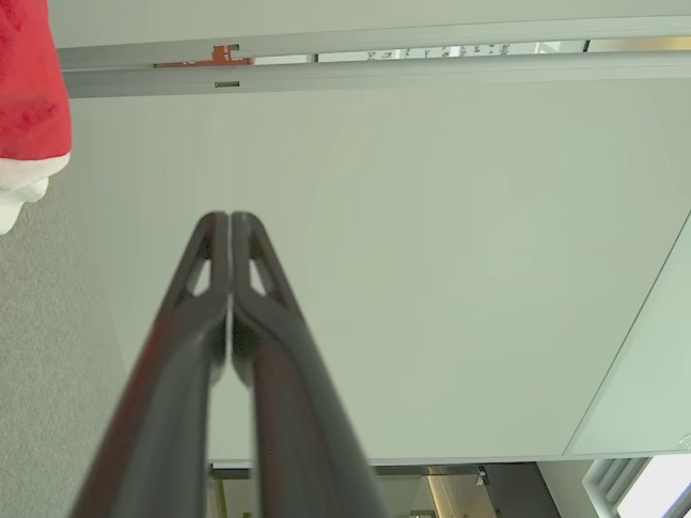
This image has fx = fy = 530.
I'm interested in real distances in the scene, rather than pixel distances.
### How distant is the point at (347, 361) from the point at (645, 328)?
around 54.6 cm

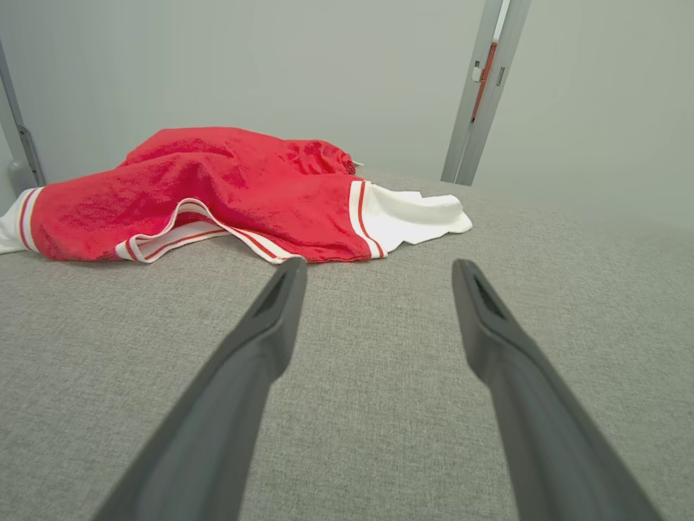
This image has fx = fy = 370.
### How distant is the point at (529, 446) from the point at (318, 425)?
around 15.8 cm

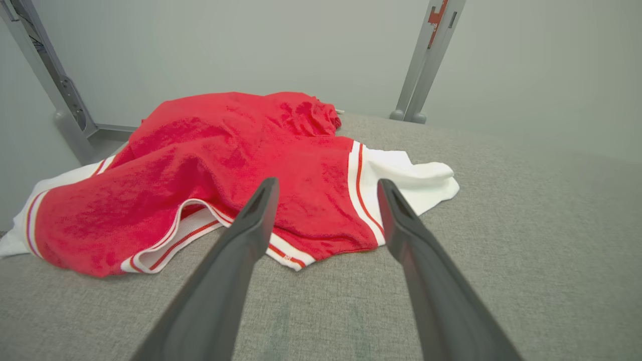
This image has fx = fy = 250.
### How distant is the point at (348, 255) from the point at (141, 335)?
around 15.3 cm

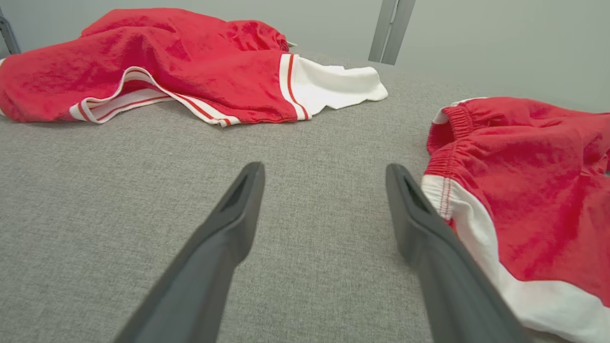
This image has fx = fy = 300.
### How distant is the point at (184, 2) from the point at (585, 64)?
around 106.4 cm

